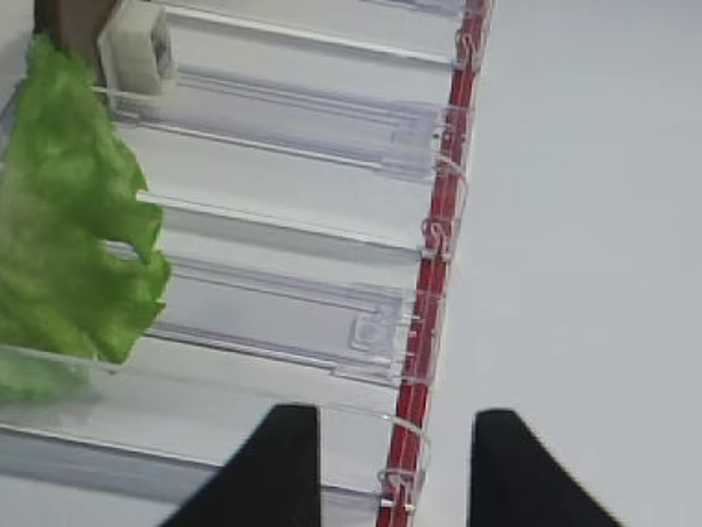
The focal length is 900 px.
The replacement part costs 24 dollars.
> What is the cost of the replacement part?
24 dollars
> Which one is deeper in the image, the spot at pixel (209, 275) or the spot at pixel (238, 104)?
the spot at pixel (238, 104)
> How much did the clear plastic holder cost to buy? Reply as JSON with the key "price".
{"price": "can't tell from the photo"}
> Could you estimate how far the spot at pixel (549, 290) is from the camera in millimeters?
393 millimetres
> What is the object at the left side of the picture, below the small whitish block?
A green lettuce leaf
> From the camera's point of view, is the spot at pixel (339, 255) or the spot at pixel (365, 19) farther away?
the spot at pixel (365, 19)
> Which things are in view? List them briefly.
Lettuce leaf, clear plastic holders, red strip, whitish block, brown object, dark gripper fingers, white surface
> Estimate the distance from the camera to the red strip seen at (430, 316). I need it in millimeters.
376 millimetres
